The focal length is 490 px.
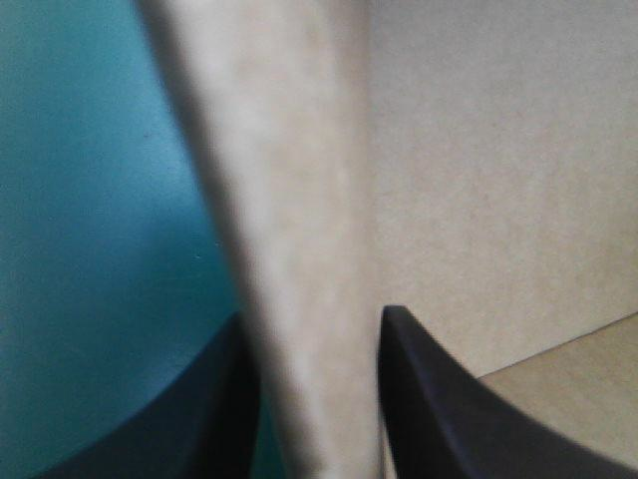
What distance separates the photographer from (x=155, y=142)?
31.1cm

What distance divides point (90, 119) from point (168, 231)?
0.268 ft

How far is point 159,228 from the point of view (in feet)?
1.003

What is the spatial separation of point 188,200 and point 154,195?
0.021 meters

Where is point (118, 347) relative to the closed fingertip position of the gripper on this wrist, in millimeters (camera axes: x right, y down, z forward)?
(-117, 46, 172)

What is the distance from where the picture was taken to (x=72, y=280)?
28.8 centimetres

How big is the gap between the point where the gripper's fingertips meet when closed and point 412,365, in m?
0.035

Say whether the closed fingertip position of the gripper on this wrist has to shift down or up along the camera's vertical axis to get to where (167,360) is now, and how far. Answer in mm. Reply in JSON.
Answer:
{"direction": "down", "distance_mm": 56}

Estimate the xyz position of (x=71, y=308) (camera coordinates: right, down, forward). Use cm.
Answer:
(-14.0, 5.4, 28.6)

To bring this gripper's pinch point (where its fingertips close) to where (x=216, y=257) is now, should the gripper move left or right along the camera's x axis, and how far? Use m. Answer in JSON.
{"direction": "left", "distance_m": 0.065}

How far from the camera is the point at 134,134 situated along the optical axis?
0.307 metres

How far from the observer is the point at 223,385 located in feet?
0.273

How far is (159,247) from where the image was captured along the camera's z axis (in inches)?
12.00

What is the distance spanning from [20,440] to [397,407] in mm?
261

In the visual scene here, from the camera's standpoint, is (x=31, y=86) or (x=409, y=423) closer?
(x=409, y=423)

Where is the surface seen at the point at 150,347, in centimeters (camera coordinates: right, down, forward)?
(-9.9, 7.9, 29.7)

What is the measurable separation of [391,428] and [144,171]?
0.246 meters

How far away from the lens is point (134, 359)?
0.962ft

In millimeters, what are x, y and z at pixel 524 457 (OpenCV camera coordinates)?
(26, 30, 61)

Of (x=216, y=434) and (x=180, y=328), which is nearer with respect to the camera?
(x=216, y=434)

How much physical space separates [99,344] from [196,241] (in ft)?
0.264

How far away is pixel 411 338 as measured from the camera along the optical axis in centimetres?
9.8

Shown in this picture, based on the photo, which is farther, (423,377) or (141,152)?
(141,152)

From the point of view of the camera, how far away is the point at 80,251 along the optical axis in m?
0.291

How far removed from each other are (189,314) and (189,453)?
252mm
